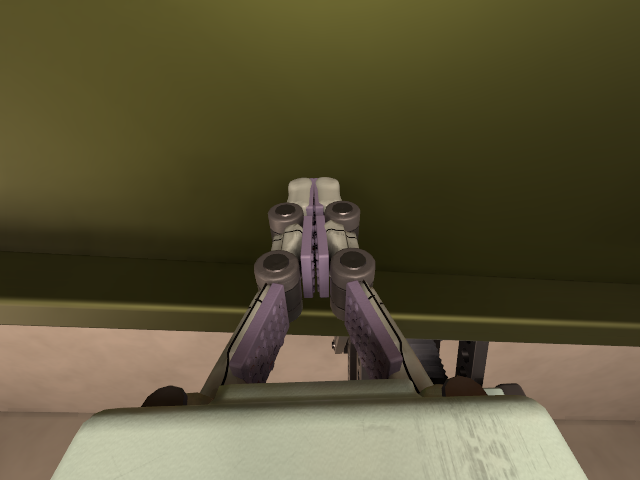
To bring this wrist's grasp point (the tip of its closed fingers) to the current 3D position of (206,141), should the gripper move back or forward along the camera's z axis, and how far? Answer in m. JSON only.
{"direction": "forward", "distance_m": 0.036}

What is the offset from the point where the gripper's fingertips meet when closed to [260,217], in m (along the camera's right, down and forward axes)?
(-0.041, -0.004, 0.071)

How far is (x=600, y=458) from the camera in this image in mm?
2230

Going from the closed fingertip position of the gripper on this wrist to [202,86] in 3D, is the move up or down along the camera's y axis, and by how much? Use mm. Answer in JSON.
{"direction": "up", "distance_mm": 71}

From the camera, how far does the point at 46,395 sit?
197.7 centimetres

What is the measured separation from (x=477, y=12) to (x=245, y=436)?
19.1 centimetres

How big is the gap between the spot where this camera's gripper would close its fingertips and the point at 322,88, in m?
0.073

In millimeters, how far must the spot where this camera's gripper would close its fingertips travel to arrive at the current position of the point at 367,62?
86

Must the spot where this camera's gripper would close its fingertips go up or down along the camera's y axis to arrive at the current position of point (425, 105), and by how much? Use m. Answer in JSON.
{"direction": "up", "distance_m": 0.064}

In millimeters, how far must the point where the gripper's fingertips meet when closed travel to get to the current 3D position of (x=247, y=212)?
85

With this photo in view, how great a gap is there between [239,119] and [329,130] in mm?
53

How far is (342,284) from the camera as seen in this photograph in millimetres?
93

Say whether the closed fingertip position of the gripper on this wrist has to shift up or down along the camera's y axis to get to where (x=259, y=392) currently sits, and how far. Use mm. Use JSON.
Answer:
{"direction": "down", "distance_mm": 41}

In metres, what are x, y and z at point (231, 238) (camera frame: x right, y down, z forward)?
(-0.068, -0.001, 0.222)

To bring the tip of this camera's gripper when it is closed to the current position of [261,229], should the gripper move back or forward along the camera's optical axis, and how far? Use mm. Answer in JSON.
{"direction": "forward", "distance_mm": 78}

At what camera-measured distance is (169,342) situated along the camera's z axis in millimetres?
1614

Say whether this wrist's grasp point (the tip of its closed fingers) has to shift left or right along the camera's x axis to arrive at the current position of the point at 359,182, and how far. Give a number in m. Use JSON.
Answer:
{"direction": "right", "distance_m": 0.029}

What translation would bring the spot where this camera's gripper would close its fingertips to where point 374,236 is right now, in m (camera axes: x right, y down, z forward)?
(0.045, 0.010, 0.084)

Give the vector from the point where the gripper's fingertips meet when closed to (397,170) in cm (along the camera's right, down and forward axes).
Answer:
(5.4, -3.3, 5.0)

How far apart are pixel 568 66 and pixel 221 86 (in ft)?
0.613
